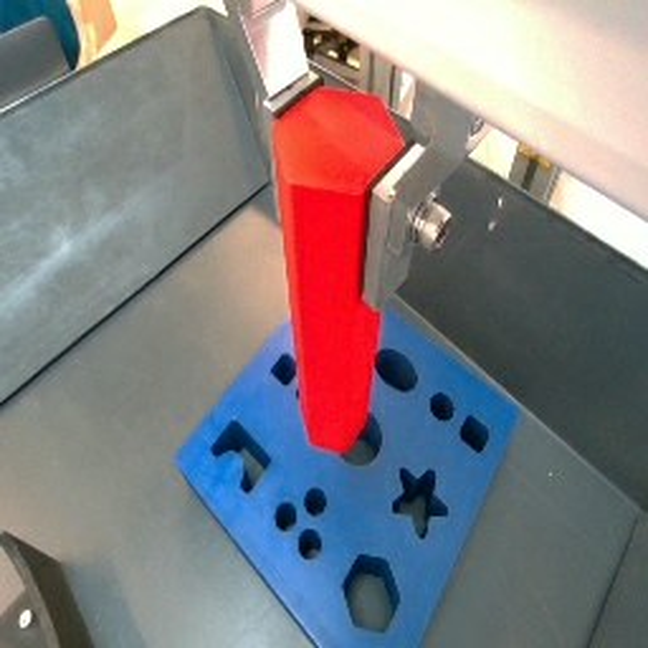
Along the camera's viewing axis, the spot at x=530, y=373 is forty centimetres out.
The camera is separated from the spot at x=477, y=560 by thirty-five centimetres.
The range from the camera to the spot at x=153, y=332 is forty-nine centimetres.
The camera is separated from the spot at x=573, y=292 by thirty-five centimetres.
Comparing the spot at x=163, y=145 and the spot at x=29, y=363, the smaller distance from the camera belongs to the spot at x=29, y=363.
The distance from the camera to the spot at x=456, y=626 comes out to thirty-three centimetres.
